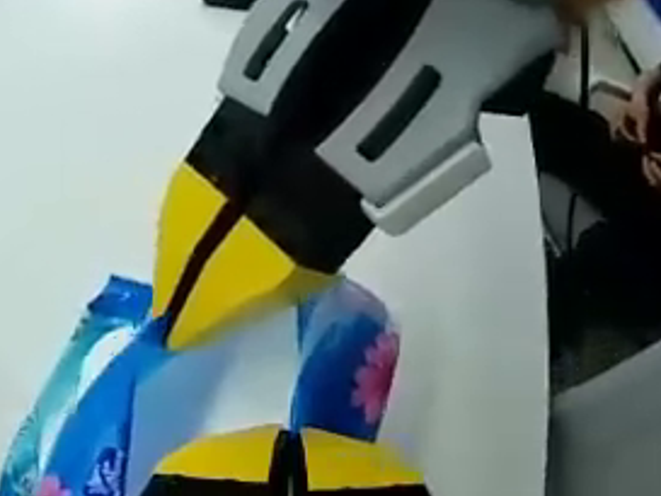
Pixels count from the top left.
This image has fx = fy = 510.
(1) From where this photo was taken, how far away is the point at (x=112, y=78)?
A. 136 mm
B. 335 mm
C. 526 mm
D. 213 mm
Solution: C
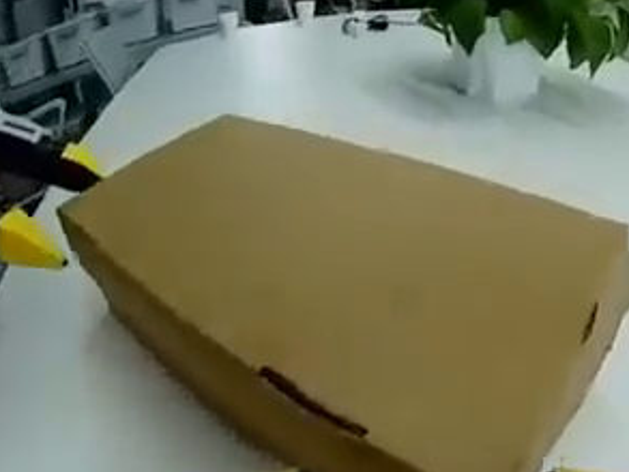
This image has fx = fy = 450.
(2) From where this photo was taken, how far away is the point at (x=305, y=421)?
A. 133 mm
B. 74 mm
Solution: A
